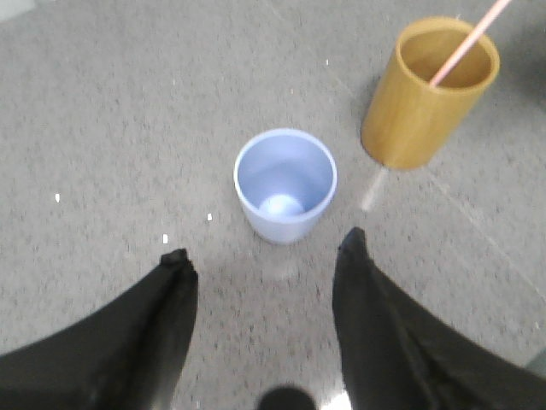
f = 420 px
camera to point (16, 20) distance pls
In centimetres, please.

51.3 centimetres.

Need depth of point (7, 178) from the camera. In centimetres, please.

43.2 centimetres.

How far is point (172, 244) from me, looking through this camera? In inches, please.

16.0 inches.

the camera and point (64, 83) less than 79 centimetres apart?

Yes.

